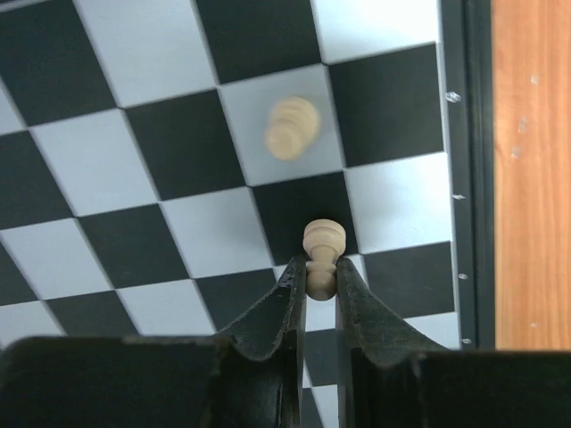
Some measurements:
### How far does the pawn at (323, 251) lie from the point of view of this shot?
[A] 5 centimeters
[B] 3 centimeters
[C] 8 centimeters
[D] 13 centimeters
[D] 13 centimeters

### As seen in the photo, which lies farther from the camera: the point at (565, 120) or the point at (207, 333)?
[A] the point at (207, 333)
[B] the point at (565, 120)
[A] the point at (207, 333)

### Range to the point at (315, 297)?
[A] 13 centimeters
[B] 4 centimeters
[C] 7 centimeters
[A] 13 centimeters

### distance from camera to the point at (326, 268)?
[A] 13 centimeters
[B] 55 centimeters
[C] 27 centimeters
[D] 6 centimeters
[A] 13 centimeters

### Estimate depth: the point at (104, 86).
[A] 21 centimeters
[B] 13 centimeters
[B] 13 centimeters

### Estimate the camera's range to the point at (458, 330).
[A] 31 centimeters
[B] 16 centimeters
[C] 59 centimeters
[B] 16 centimeters

